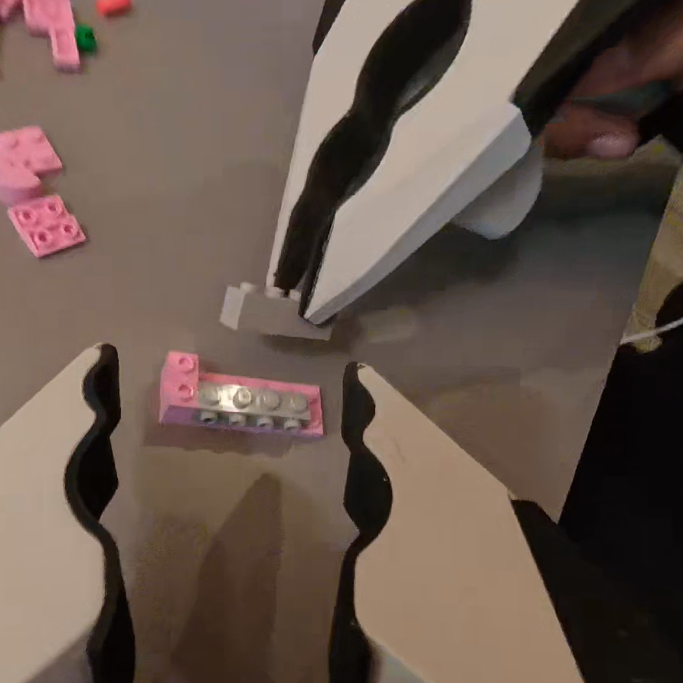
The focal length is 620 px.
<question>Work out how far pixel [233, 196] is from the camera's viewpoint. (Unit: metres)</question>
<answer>0.217 metres</answer>
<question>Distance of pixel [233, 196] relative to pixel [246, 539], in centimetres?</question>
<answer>11.8 centimetres</answer>
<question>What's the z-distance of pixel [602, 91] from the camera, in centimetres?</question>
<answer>17.2 centimetres</answer>
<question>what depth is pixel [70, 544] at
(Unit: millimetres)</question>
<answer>76 millimetres</answer>
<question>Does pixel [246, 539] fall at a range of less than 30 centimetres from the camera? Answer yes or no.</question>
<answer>yes</answer>
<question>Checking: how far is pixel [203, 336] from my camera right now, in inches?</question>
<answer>7.2 inches</answer>
